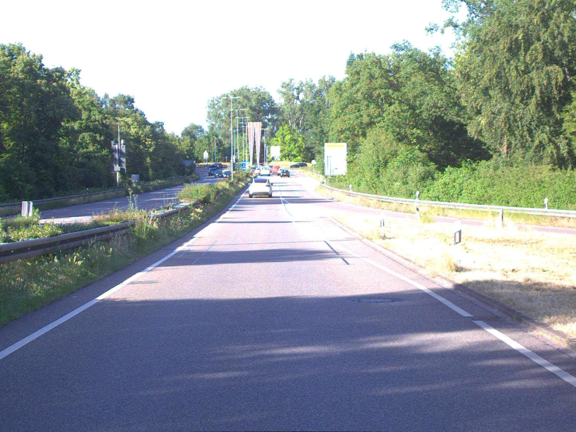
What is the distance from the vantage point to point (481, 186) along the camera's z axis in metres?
71.3

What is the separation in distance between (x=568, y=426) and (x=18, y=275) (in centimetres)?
1060

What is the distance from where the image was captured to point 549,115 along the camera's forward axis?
74787mm

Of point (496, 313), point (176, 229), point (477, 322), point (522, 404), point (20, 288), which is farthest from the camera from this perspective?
point (176, 229)

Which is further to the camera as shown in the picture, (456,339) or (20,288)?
(20,288)

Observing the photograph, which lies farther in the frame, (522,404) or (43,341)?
(43,341)

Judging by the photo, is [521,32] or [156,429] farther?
[521,32]

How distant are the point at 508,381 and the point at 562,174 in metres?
55.0

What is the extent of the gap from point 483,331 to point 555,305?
251 centimetres

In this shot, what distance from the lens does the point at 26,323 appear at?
14.6m

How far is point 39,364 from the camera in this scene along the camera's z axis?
11235mm

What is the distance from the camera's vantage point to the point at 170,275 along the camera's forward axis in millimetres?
23010

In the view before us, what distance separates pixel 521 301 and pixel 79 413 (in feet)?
31.0

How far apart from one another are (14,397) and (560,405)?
13.4 ft

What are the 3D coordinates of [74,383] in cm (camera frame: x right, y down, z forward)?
(-174, 136, 1008)

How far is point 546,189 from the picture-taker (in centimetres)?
6440

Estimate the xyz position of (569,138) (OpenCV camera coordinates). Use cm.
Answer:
(1689, -460, 7409)

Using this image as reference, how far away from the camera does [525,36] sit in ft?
243

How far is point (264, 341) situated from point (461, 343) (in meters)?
2.07

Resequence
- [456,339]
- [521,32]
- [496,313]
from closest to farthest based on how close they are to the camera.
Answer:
[456,339]
[496,313]
[521,32]

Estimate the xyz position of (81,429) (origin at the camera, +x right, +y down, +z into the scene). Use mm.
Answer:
(-1361, 1399, 8150)

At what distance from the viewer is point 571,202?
6147 cm

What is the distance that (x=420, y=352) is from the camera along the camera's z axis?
12.2m
